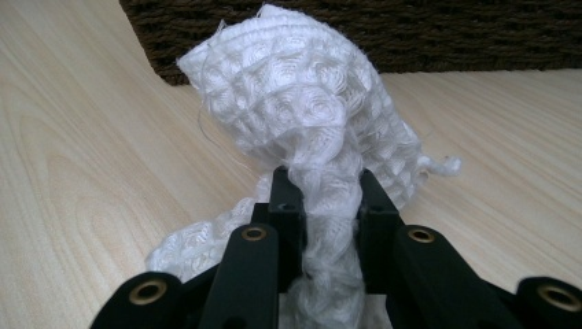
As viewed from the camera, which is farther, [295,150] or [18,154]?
[18,154]

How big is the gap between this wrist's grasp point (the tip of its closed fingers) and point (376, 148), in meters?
0.03

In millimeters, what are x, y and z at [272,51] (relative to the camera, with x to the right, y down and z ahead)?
(-6, -35, 93)

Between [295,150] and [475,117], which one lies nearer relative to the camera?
[295,150]

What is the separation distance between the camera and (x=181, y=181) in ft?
0.55

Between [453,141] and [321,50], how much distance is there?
13.2cm

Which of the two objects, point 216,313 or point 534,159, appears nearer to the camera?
point 216,313

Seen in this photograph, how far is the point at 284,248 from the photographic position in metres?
0.08

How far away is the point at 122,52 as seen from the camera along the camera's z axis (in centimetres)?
22.5

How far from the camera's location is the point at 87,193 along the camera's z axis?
0.527ft

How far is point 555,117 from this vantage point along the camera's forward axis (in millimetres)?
198

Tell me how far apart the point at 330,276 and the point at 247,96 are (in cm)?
5.8

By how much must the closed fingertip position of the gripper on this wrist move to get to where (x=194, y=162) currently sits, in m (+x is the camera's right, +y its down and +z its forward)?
(-0.065, -0.008, 0.061)

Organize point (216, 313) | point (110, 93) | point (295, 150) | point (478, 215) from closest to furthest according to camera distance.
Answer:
1. point (216, 313)
2. point (295, 150)
3. point (478, 215)
4. point (110, 93)

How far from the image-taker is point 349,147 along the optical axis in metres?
0.09

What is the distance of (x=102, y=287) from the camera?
0.14 metres

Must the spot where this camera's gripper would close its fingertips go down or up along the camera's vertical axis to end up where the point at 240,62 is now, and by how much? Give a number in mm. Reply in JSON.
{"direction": "up", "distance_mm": 39}

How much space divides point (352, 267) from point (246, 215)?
4.6cm

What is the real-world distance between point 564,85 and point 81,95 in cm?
34.0

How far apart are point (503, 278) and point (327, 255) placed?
4.51 inches

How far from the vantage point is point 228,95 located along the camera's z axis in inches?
3.79

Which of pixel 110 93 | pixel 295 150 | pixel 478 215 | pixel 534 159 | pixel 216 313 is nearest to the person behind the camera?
pixel 216 313

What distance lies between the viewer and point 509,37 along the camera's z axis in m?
0.20

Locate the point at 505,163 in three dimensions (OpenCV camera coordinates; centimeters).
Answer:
(12.9, 0.0, 17.7)

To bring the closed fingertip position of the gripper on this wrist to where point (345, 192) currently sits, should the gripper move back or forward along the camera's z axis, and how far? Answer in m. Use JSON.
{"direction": "back", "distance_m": 0.029}

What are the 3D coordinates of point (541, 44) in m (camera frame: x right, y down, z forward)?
(0.170, -0.081, 0.201)

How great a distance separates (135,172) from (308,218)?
12.7 centimetres
